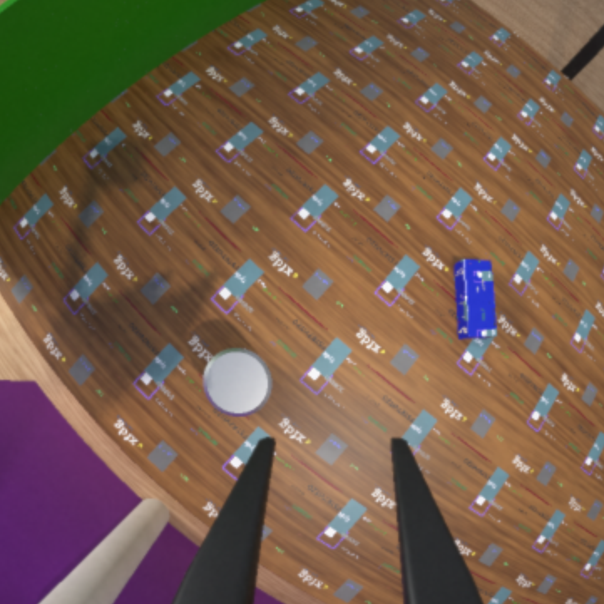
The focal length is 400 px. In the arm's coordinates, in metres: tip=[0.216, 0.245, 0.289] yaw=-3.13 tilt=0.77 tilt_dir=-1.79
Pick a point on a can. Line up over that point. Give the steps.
Can: at (236, 382)
Going straight down, the gripper lands at: (287, 391)
Error right in the image ~ -0.054 m
Error up in the image ~ 0.014 m
Image right, in the arm's axes = (cos(yaw), sin(yaw)) = (cos(-3.13), sin(-3.13)) = (-1.000, -0.012)
Image up, in the arm's axes = (-sin(yaw), cos(yaw)) = (0.012, -1.000)
Move = error right * image right + error up * image up = -0.054 * (-1.000, -0.012) + 0.014 * (0.012, -1.000) = (0.054, -0.013) m
Target = tip + move = (0.216, 0.245) + (0.054, -0.013) = (0.270, 0.232) m
Length of the move = sqrt(0.054**2 + (-0.013)**2) = 0.056 m
Lined up before moving (within 0.02 m)? 0.056 >= 0.02, so no
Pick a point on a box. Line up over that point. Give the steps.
Box: at (476, 300)
Going straight down, the gripper lands at: (287, 391)
Error right in the image ~ 0.247 m
Error up in the image ~ 0.113 m
Image right, in the arm's axes = (cos(yaw), sin(yaw)) = (cos(-3.13), sin(-3.13)) = (-1.000, -0.012)
Image up, in the arm's axes = (-sin(yaw), cos(yaw)) = (0.012, -1.000)
Move = error right * image right + error up * image up = 0.247 * (-1.000, -0.012) + 0.113 * (0.012, -1.000) = (-0.246, -0.116) m
Target = tip + move = (0.216, 0.245) + (-0.246, -0.116) = (-0.030, 0.129) m
Length of the move = sqrt((-0.246)**2 + (-0.116)**2) = 0.272 m
Lined up before moving (within 0.02 m)? 0.272 >= 0.02, so no
